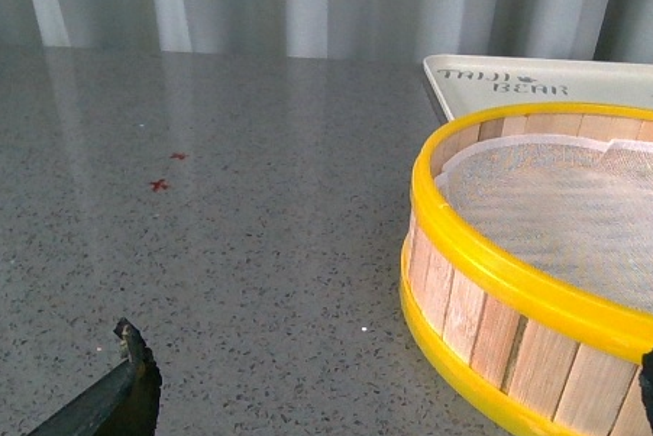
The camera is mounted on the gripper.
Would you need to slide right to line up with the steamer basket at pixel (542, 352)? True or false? true
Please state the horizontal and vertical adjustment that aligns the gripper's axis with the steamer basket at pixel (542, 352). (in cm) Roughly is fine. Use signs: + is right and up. 6, -6
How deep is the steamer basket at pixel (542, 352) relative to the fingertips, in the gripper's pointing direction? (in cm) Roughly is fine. 7
